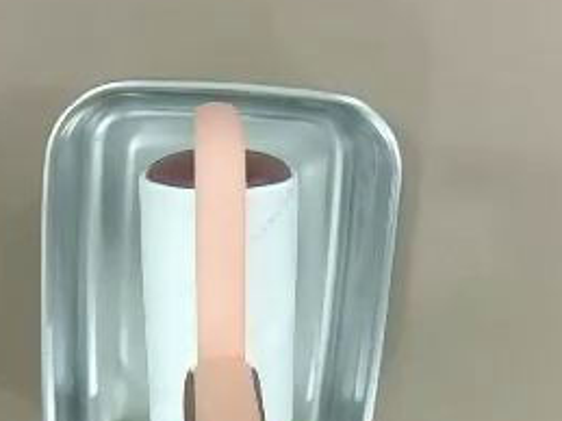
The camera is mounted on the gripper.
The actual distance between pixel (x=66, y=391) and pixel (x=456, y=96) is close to 20.7 centimeters.
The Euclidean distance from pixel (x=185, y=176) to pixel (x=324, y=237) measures 12.7 centimeters.
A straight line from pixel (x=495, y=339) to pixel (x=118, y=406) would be 17.9 centimeters long.
